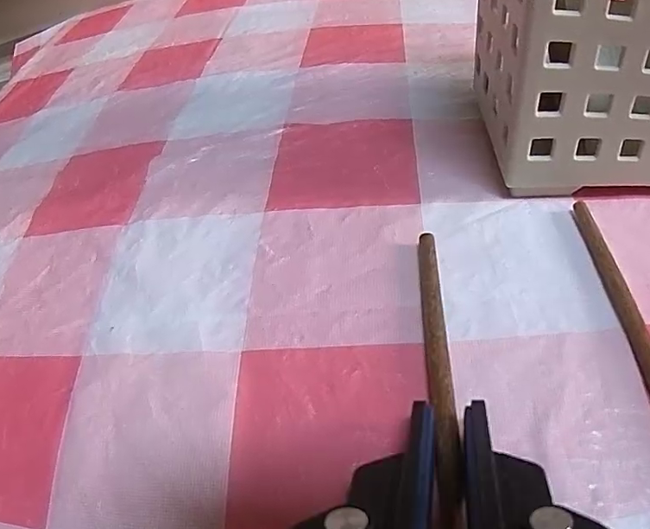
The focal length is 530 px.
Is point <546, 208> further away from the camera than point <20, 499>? yes
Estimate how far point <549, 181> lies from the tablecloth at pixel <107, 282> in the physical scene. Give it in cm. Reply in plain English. My estimate is 16.3 cm.
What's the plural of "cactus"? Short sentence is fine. The plural of "cactus" is "cacti" or "cactuses".
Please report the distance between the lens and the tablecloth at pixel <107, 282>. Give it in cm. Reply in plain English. It's roughly 18.2 cm from the lens.
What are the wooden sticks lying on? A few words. on the checked tablecloth
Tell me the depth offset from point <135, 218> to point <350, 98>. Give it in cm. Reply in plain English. About 4.1 cm further away.
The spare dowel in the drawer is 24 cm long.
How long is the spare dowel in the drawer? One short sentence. The spare dowel is 24 cm long.
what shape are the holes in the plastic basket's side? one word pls Square
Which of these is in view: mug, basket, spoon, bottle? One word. Basket
